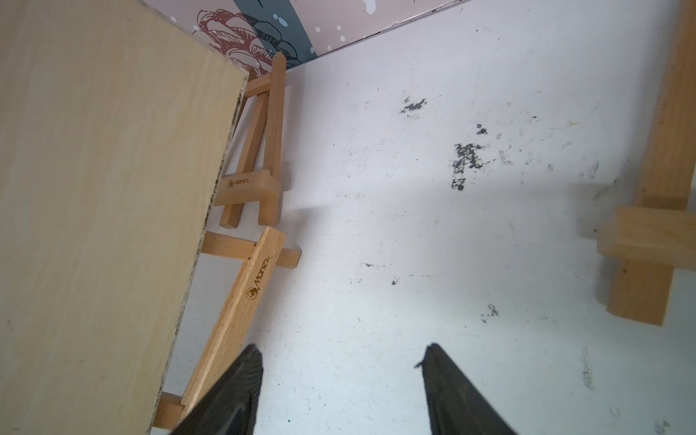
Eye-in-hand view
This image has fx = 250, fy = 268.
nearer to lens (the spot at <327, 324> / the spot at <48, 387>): The spot at <48, 387>.
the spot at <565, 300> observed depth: 176 millimetres.
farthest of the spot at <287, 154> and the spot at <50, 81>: The spot at <287, 154>.
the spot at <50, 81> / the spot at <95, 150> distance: 37 millimetres.
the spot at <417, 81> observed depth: 302 millimetres.
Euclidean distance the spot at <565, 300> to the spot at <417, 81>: 247 millimetres.
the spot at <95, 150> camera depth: 144 millimetres.
